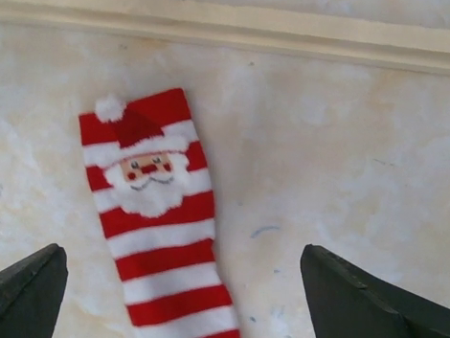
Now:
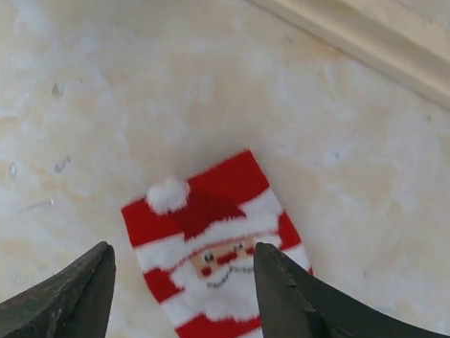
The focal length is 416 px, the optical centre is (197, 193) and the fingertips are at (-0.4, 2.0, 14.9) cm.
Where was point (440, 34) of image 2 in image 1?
[195, 7]
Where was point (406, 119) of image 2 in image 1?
[233, 70]
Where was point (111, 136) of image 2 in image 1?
[24, 161]
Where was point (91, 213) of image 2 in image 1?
[27, 219]
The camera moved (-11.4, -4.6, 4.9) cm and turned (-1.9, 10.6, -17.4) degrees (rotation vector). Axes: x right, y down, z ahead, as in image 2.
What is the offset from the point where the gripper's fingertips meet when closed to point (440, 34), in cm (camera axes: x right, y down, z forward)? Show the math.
Same point in image 1: (195, 7)
Lens distortion: small
Corrected for the turn = (195, 7) rotated by (1.9, -10.6, 17.4) degrees = (177, -14)
Parallax in x = 177 - 440 = -263 px
Pixels from centre = 177 - 197 = -20 px
Depth = (focal length · move right - pixels from centre · move ahead) / parallax = (416 · (-11.4) - (-20) · 4.9) / (-263) = (-4742.4 - (-98)) / (-263) = -4644.4 / (-263) = 17.7 cm
Right of the camera = (x - centre x) · depth / focal length = (440 - 197) · 17.7 / 416 = 10.3 cm
Down from the camera = (y - centre y) · depth / focal length = (34 - 193) · 17.7 / 416 = -6.8 cm
From the fingertips = (right, down, depth) - fingertips = (10.3, -6.8, 17.7) - (-0.4, 2.0, 14.9) = (10.7, -8.8, 2.8) cm
Would the fingertips close on that exact spot? no
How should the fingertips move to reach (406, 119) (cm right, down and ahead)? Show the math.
Same point in image 1: (233, 70)
Lens distortion: small
Corrected for the turn = (233, 70) rotated by (1.9, -10.6, 17.4) degrees = (194, 61)
Parallax in x = 194 - 406 = -212 px
Pixels from centre = 194 - 197 = -3 px
Depth = (focal length · move right - pixels from centre · move ahead) / parallax = (416 · (-11.4) - (-3) · 4.9) / (-212) = (-4742.4 - (-14.7)) / (-212) = -4727.7 / (-212) = 22.3 cm
Right of the camera = (x - centre x) · depth / focal length = (406 - 197) · 22.3 / 416 = 11.2 cm
Down from the camera = (y - centre y) · depth / focal length = (119 - 193) · 22.3 / 416 = -4.0 cm
From the fingertips = (right, down, depth) - fingertips = (11.2, -4.0, 22.3) - (-0.4, 2.0, 14.9) = (11.6, -6.0, 7.4) cm
Would the fingertips close on that exact spot? no
